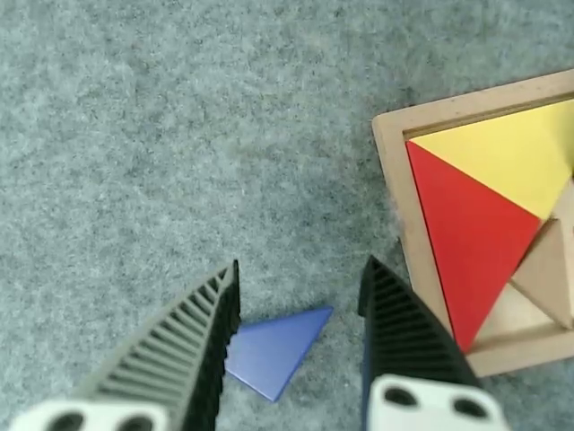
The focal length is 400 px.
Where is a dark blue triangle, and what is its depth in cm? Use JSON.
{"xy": [274, 349], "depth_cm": 17.9}
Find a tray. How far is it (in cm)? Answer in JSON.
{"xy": [388, 153], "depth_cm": 18.8}
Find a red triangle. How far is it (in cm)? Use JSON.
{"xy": [475, 243], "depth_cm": 17.9}
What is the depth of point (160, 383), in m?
0.08
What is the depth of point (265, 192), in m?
0.19
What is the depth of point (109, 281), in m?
0.19
